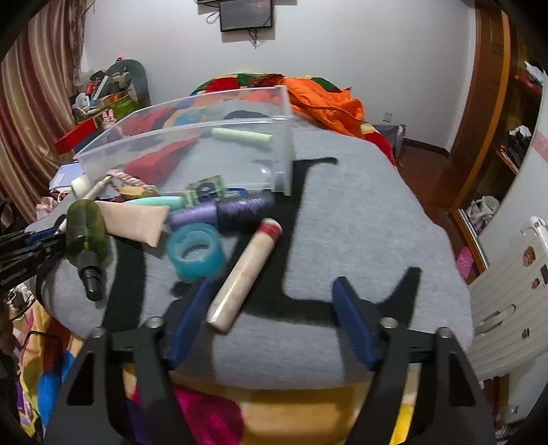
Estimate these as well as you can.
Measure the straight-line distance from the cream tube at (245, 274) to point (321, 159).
Around 16.7 centimetres
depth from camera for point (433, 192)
Around 124.5 centimetres
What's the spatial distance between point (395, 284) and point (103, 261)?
Around 23.8 centimetres
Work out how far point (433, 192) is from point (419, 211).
Around 154.3 centimetres
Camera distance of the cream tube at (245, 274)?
Around 12.5 centimetres
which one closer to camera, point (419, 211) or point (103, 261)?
Point (103, 261)
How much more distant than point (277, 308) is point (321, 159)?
Around 10.8 centimetres
